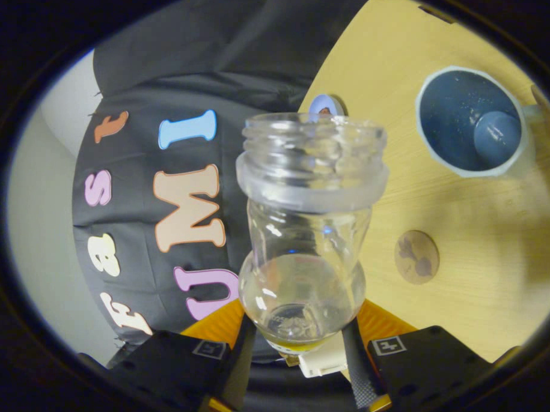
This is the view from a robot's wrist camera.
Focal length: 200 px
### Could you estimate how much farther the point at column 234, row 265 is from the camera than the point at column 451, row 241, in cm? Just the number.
58.1

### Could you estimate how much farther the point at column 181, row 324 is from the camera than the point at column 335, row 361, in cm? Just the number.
40.1

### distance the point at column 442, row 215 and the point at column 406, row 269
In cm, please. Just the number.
12.0

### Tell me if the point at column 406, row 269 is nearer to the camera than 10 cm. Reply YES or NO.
NO.

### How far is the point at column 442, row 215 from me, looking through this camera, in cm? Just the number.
17.2

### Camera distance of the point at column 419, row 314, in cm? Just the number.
18.7

